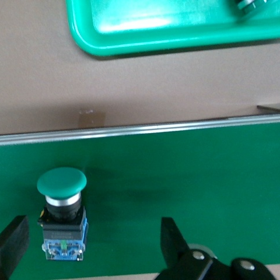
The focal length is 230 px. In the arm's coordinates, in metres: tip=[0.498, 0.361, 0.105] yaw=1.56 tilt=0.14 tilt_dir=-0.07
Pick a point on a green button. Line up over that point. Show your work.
Green button: pixel (62, 213)
Going straight down, the gripper lands at: (99, 196)
Gap right in the image: about -0.026 m
Gap up in the image: about 0.005 m (measured in the arm's xy plane; from this camera angle, the point appears below the landing spot)
Image right, in the arm's axes = (cos(yaw), sin(yaw)) = (cos(1.56), sin(1.56)) = (0.011, 1.000)
Image up, in the arm's axes = (-sin(yaw), cos(yaw)) = (-1.000, 0.011)
Move = gap right * image right + gap up * image up = -0.026 * (0.011, 1.000) + 0.005 * (-1.000, 0.011) = (-0.005, -0.026) m
Goal = tip + move = (0.498, 0.361) + (-0.005, -0.026) = (0.493, 0.335) m
Length of the move = sqrt((-0.005)^2 + (-0.026)^2) = 0.026 m
Lined up to begin with (within 0.02 m)? 0.026 >= 0.02, so no
